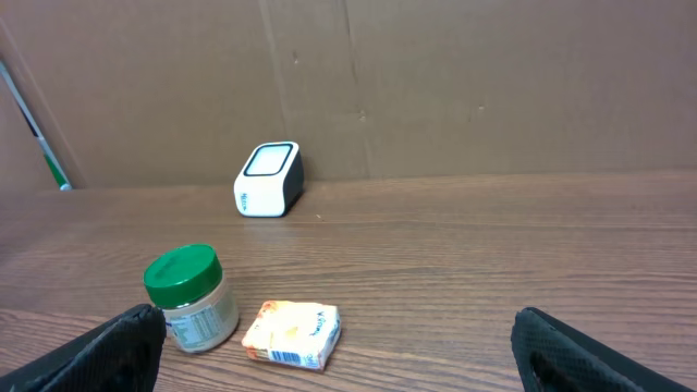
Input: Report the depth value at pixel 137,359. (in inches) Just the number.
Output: 3.2
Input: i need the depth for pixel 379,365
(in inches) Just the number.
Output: 11.7
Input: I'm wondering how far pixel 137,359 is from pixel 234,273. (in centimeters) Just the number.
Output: 38.5
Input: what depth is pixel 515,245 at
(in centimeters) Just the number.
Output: 41.3
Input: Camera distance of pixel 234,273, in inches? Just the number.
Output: 17.7
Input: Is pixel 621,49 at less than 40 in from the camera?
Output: yes
